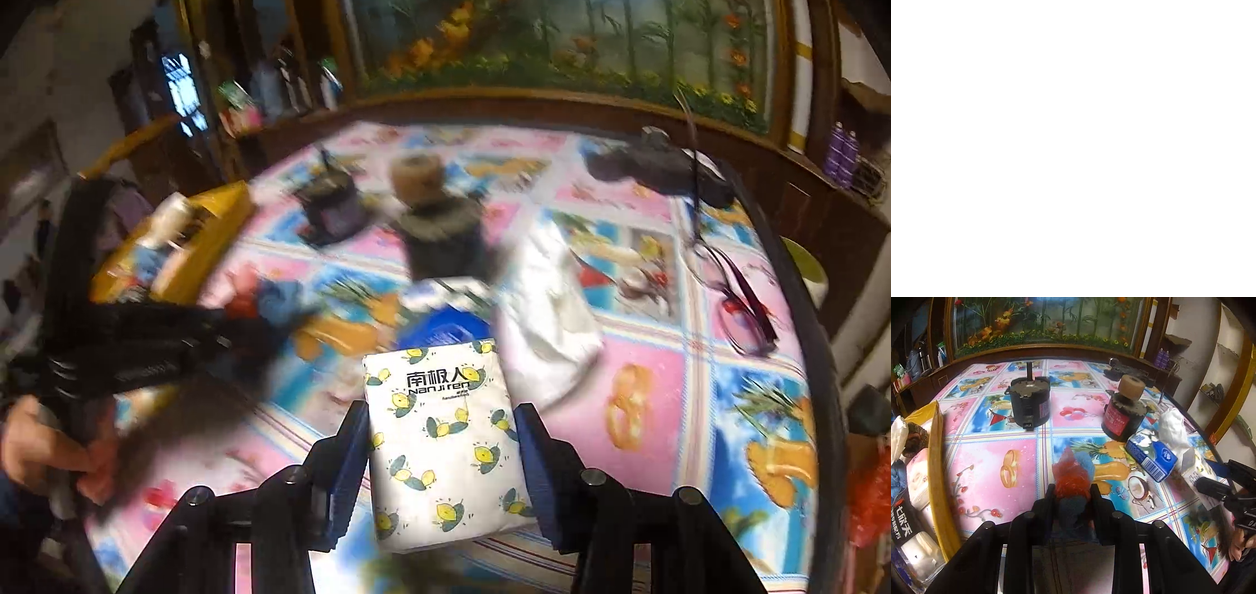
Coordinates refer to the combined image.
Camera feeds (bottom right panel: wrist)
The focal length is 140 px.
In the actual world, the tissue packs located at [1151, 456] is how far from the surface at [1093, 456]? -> roughly 7.8 cm
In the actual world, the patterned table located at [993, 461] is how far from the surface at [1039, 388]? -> roughly 11.3 cm
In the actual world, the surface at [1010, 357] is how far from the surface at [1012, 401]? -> roughly 112.3 cm
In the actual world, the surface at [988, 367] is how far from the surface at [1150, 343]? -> roughly 157.9 cm
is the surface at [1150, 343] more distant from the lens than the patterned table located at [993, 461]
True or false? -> true
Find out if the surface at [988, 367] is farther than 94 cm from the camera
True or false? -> false
